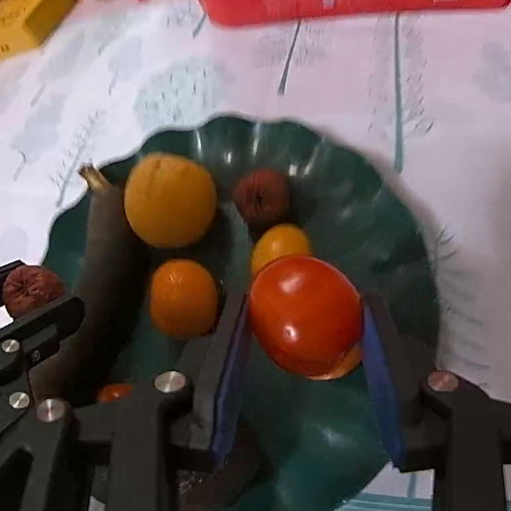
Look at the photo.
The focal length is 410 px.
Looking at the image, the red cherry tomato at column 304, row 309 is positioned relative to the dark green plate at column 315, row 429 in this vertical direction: up.
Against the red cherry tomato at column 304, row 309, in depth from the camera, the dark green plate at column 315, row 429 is farther.
